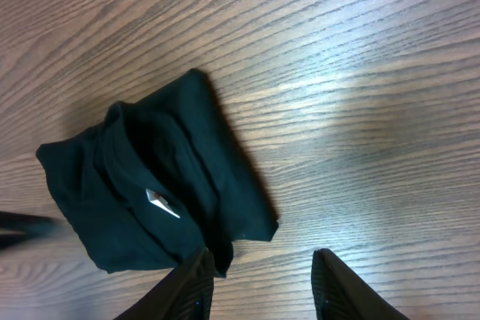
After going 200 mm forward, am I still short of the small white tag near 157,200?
no
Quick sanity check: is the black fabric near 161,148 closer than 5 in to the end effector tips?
no
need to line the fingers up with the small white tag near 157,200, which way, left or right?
left
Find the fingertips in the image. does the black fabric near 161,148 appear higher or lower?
higher
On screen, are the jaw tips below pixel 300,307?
no
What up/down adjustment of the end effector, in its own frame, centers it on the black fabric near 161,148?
34 mm down
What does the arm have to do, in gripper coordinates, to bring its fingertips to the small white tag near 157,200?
94 mm left / 72 mm down / 148 mm forward
